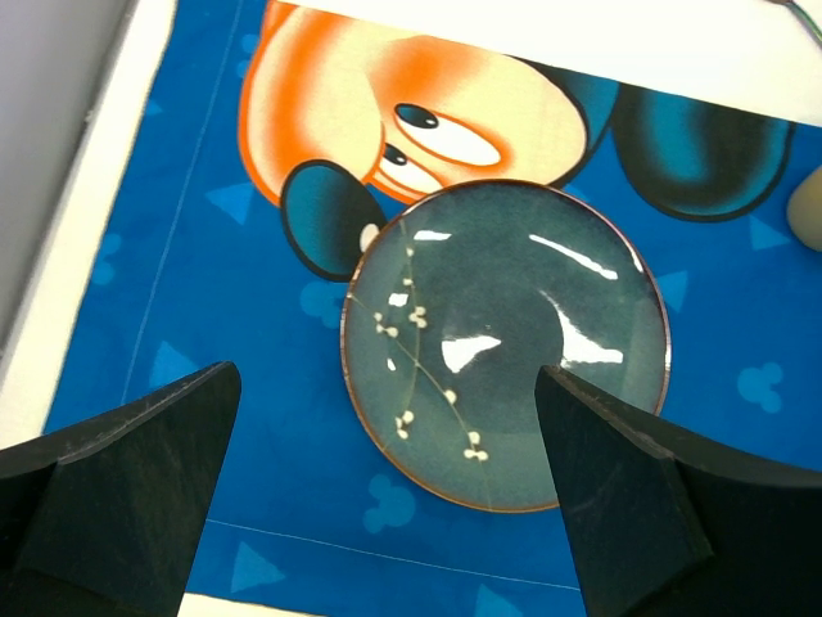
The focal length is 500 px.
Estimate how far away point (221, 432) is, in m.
0.137
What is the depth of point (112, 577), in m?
0.087
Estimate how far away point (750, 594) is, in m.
0.062
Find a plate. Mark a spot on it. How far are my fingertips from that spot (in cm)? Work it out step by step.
Where the fingertips would meet: at (387, 373), depth ≈ 14.9 cm
Plate: at (505, 341), depth ≈ 34.0 cm
Ahead = object depth − fingertip depth = 34.0 − 14.9 = 19.1 cm
Right of the fingertips ≈ 7.3 cm
Down from the fingertips ≈ 0.0 cm
Straight-line distance = √(ahead² + right² + down²) = √(19.1² + 7.3² + 0.0²) = 20.4 cm
